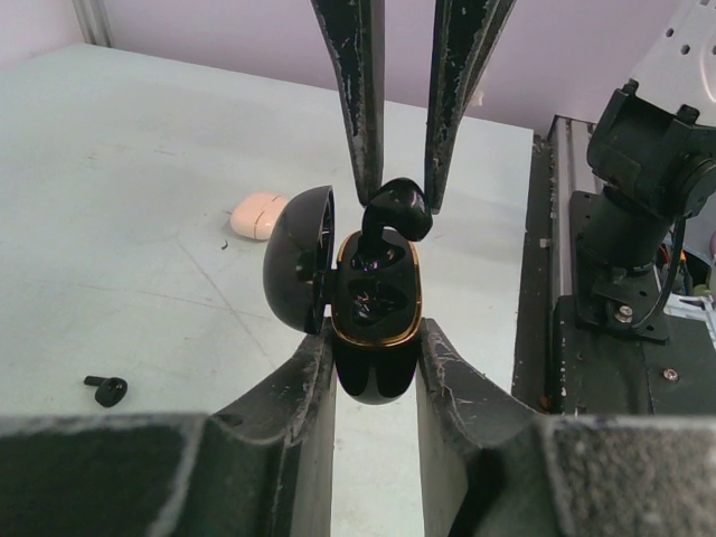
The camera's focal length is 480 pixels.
the bud at <396, 207> depth (from camera) (inches) = 5.1
distance camera to the pale peach case at <258, 215> (inches) = 16.5
depth of the black charging case at <375, 324> (inches) = 4.5
closest between the point at <451, 444> and the point at <110, 163> = point at <451, 444>
dist the bud at <396, 207> to the point at <613, 308> (inches) = 12.1
nearer item, the point at <613, 308> vs the point at <290, 37> = point at <613, 308>
distance between the black charging case at <375, 324> and the pale peach case at <258, 215> (inches) = 12.7
real distance the point at <345, 373> to the point at <110, 163> (inches) = 18.9
